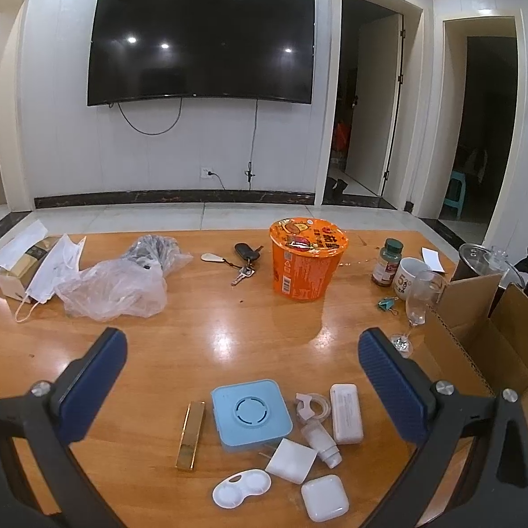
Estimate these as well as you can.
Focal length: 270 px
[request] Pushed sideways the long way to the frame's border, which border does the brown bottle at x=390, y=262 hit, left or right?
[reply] left
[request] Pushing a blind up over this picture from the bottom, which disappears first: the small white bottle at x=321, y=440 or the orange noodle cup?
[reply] the small white bottle
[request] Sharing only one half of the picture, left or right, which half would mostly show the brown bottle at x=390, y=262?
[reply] right
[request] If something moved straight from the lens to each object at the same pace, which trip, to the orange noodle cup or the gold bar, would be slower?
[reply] the orange noodle cup
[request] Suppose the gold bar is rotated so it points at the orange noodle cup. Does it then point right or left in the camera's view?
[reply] right
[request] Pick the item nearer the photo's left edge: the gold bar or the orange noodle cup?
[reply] the gold bar
